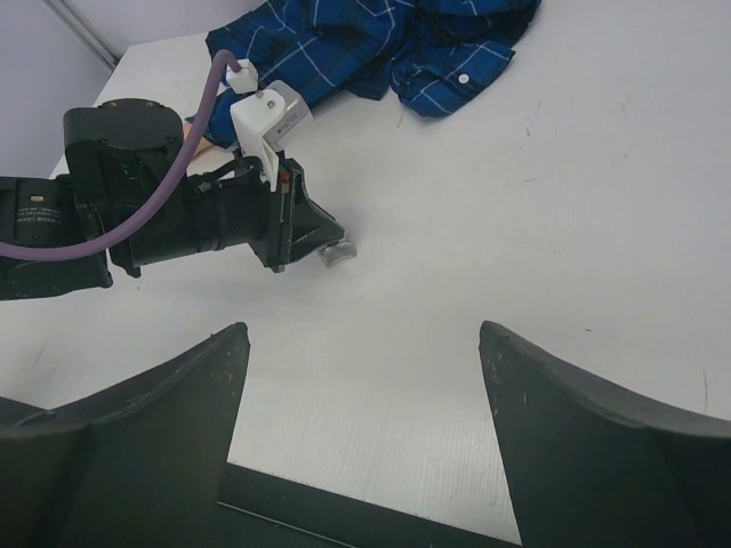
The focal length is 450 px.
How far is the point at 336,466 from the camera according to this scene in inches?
16.16

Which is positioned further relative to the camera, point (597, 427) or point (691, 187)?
point (691, 187)

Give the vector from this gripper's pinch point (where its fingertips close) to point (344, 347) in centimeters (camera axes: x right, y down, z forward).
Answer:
(-2.2, 5.3, 31.0)

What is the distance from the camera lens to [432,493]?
14.75 inches

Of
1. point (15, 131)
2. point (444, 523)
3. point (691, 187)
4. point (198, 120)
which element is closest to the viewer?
point (198, 120)

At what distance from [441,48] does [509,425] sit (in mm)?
595

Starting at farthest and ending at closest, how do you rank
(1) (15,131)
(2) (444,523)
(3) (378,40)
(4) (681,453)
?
(1) (15,131) > (3) (378,40) > (2) (444,523) > (4) (681,453)

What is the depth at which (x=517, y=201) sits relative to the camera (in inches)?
18.52

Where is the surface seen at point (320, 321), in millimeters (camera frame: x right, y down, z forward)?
(-50, 45, 483)

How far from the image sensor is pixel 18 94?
80.6 centimetres

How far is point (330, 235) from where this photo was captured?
18.04 inches

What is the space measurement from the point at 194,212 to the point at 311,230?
122mm

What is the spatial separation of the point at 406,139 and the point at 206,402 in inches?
19.74

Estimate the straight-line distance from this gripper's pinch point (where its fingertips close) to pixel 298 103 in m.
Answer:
0.242

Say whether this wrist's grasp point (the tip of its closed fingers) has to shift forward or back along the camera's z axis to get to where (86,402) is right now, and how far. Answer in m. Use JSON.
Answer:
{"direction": "back", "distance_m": 0.065}

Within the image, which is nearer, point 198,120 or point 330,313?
point 198,120

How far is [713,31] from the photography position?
48.5 cm

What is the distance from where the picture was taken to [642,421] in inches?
2.70

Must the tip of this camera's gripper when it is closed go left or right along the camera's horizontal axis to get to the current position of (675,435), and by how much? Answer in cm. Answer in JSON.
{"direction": "right", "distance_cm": 4.0}

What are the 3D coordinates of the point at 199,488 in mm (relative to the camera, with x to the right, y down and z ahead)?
(-40, 50, 107)

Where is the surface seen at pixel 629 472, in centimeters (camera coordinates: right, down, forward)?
(3.8, 2.8, 6.3)

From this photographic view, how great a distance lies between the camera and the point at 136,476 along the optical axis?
79 millimetres

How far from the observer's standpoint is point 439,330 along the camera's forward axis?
43.5 centimetres

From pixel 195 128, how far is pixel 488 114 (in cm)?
37.0

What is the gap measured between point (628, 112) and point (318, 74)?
0.379 meters

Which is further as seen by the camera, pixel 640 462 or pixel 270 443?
pixel 270 443

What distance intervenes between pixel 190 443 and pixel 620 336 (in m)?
0.381
